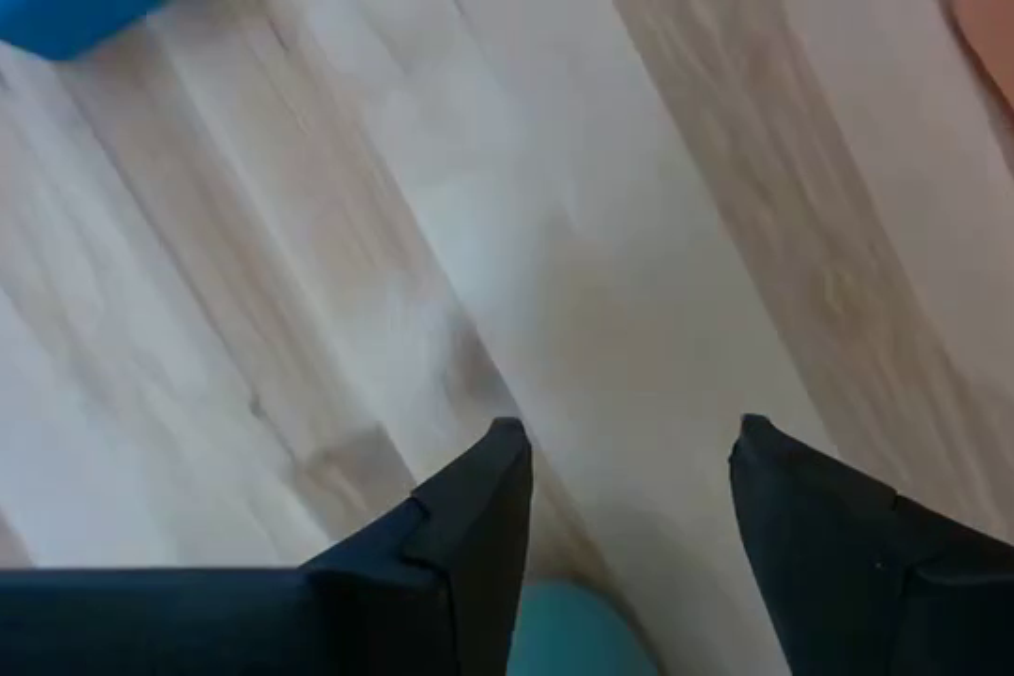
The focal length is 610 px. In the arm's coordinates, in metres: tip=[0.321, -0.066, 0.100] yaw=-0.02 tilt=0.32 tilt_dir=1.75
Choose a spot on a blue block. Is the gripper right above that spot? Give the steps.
Blue block: pixel (55, 29)
Going straight down, the gripper lands at: (622, 392)
Error right in the image ≈ -0.164 m
Error up in the image ≈ 0.108 m
Image right, in the arm's axes = (cos(yaw), sin(yaw)) = (cos(-0.02), sin(-0.02)) = (1.000, -0.020)
Image up, in the arm's axes = (-sin(yaw), cos(yaw)) = (0.020, 1.000)
Move = error right × image right + error up × image up = -0.164 × (1.000, -0.020) + 0.108 × (0.020, 1.000) = (-0.162, 0.111) m
Target = tip + move = (0.321, -0.066) + (-0.162, 0.111) = (0.159, 0.045) m
Distance to move = √((-0.162)² + 0.111²) = 0.196 m
Lined up (within 0.02 m)? 0.196 ≥ 0.02, so no
